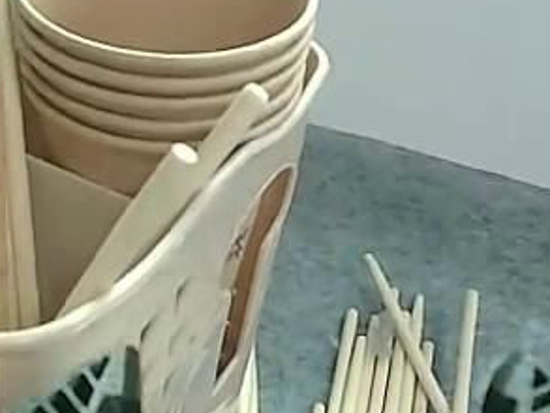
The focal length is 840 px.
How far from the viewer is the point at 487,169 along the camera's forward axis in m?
0.520

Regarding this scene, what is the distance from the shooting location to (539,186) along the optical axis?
0.477 m

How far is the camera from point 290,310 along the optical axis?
0.361 meters

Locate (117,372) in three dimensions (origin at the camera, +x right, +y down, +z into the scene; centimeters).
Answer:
(-2.2, 2.4, 11.9)

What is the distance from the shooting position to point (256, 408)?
12.42 inches

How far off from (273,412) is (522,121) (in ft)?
0.858

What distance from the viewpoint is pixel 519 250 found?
42.8cm

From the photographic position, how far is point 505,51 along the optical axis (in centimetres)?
47.9

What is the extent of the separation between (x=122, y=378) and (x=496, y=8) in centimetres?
39.7

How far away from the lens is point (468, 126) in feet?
1.670

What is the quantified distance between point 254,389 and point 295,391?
0.017m

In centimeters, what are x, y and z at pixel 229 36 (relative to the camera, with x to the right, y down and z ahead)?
(-1.3, -4.9, 24.2)

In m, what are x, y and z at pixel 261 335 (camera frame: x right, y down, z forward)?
(-0.005, 0.053, 0.347)

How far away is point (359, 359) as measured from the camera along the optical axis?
345mm

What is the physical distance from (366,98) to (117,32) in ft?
0.964

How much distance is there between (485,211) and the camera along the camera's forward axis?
0.447 meters

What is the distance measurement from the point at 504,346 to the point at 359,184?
0.113 meters
